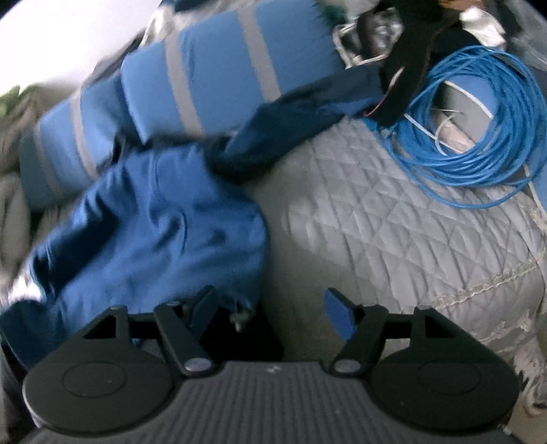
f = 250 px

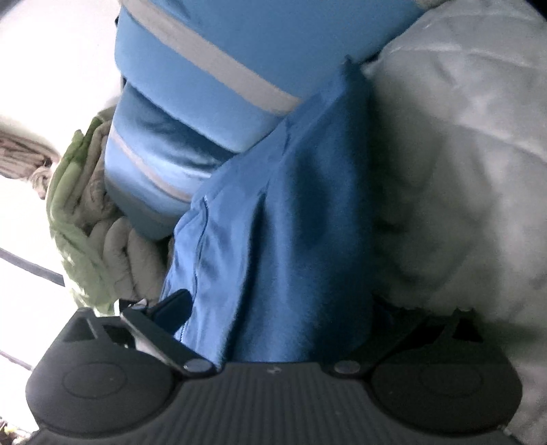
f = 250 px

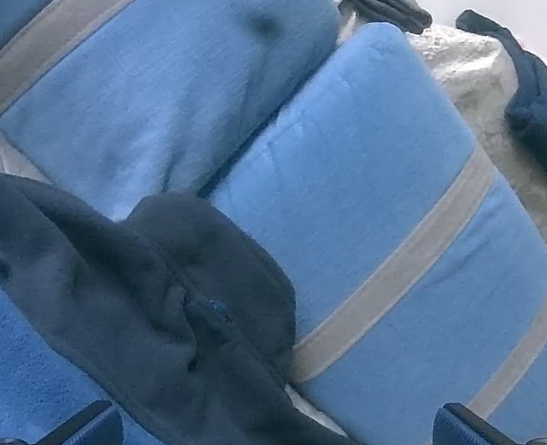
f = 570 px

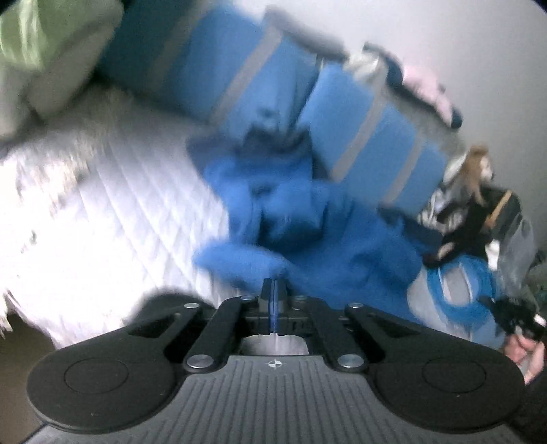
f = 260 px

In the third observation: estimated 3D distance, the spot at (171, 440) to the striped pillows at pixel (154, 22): 0.320 m
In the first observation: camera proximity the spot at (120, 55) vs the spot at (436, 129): The spot at (436, 129)
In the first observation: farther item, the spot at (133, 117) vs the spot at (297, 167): The spot at (133, 117)
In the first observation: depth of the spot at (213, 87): 0.540 m
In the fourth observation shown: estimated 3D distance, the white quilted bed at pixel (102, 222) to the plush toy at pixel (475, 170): 1.380 m
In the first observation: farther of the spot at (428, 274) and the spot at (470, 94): The spot at (470, 94)
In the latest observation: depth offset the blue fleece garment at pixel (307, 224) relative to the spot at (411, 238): -0.370 m
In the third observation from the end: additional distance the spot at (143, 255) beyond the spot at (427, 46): 0.702 m
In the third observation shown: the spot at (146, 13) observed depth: 0.436 m
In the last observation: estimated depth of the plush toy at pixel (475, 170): 0.917 m
